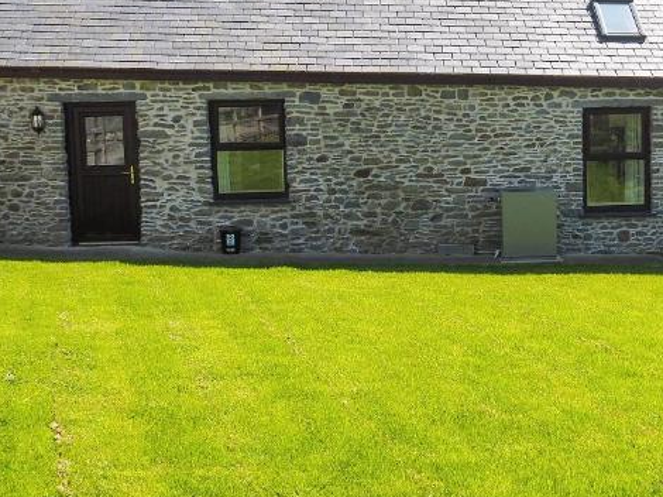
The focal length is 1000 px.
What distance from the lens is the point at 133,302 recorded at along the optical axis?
10.4m

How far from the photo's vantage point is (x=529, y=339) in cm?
885

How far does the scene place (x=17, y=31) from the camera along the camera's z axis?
14769 millimetres

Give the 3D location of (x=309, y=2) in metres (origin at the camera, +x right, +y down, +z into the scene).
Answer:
(-0.32, -3.82, 15.54)

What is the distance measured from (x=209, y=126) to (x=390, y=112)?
2.49 m

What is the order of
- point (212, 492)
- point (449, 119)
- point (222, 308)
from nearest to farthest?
point (212, 492) < point (222, 308) < point (449, 119)

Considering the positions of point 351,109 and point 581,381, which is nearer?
point 581,381

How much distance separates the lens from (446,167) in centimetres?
1400

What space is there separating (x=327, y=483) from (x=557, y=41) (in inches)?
404

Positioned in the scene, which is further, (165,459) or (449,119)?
(449,119)

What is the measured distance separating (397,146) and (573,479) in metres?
8.78

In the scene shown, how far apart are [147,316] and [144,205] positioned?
4770 mm

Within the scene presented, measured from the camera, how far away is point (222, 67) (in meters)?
13.8

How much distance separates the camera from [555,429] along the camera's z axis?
21.4 feet

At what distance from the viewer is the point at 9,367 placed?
799 cm

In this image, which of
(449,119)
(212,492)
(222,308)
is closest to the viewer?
(212,492)

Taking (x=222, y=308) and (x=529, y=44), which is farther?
(x=529, y=44)

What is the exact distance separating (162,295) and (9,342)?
90.0 inches

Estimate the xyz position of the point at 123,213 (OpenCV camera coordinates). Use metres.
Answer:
(-2.87, -0.50, 14.60)

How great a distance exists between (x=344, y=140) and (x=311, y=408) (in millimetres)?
7515

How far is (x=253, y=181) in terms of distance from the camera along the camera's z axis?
47.0 feet

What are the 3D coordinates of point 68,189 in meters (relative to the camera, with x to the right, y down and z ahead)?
(-3.56, -0.82, 14.42)

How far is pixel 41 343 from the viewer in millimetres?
8689
